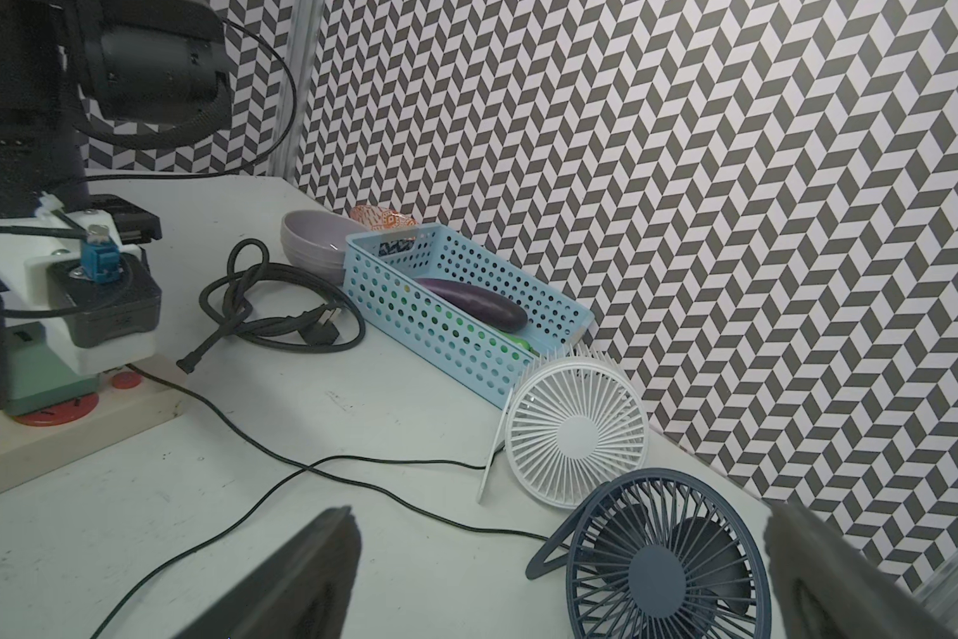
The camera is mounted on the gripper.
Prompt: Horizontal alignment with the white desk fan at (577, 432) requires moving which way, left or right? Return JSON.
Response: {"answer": "right"}

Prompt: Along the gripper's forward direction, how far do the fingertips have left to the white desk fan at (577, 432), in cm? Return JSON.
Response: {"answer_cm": 21.8}

